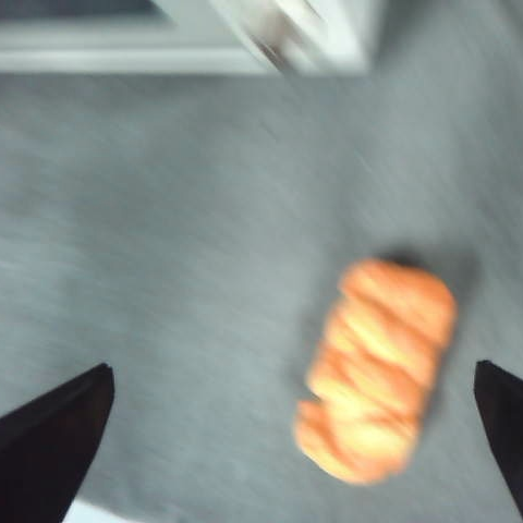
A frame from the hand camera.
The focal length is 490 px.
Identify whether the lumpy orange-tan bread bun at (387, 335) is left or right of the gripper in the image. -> I'd say right.
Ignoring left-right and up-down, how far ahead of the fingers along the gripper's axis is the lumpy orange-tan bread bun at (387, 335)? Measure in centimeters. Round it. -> Around 11 centimeters forward.
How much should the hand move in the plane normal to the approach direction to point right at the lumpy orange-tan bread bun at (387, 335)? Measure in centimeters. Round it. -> It's 5 centimeters right and 5 centimeters down.
